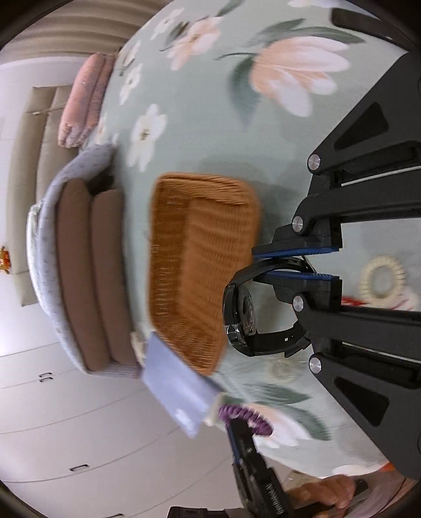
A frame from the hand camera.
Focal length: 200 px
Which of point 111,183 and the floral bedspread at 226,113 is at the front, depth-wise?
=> floral bedspread at 226,113
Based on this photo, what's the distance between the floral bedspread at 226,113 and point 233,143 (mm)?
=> 62
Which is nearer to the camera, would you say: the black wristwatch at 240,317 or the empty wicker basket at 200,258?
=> black wristwatch
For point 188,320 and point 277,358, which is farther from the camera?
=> point 188,320
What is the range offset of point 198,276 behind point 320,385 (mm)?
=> 127
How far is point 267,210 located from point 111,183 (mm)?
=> 617
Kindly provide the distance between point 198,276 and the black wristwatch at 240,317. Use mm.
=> 224
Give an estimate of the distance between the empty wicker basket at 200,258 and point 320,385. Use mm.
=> 273
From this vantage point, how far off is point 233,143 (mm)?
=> 254
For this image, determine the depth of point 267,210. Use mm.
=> 241
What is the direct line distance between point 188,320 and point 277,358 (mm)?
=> 187
